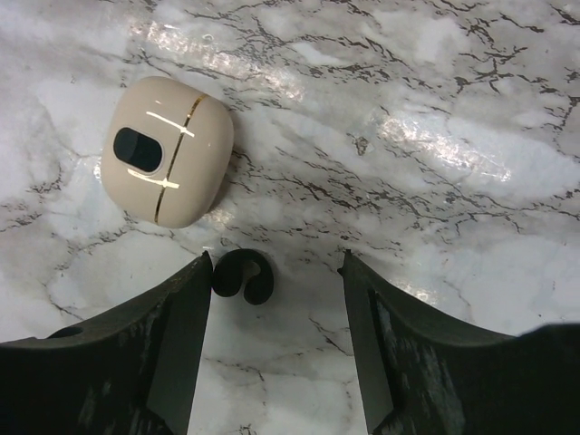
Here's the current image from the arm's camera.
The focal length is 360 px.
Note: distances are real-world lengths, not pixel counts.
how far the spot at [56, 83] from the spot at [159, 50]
47 mm
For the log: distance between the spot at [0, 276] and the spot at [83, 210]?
59 mm
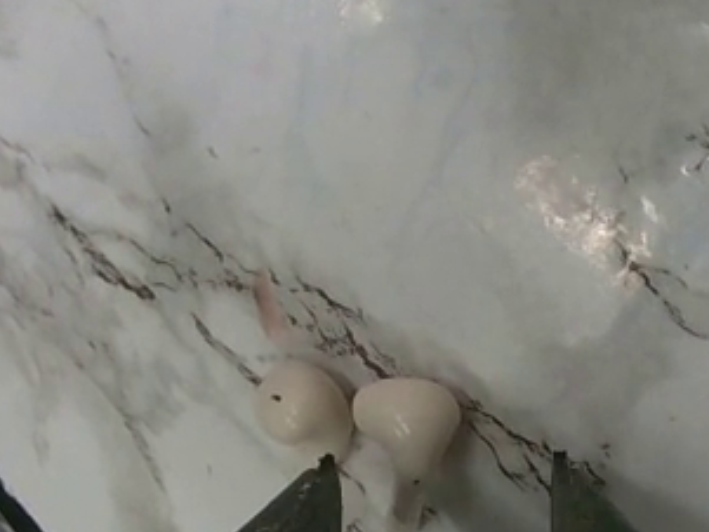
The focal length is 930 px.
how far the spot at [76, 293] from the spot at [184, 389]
32 mm
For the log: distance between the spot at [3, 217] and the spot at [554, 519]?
136 mm
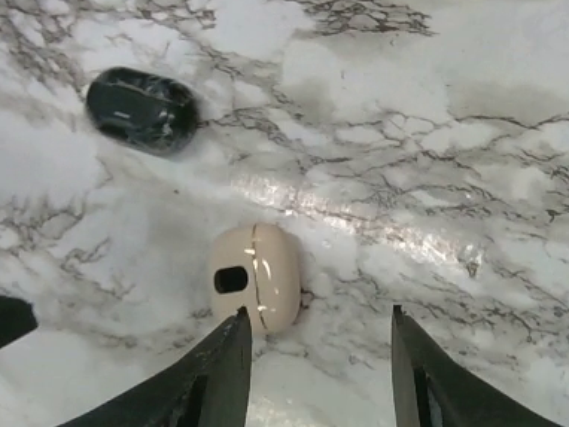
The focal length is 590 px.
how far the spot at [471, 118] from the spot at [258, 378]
164 mm
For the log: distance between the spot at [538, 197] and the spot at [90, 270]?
243 mm
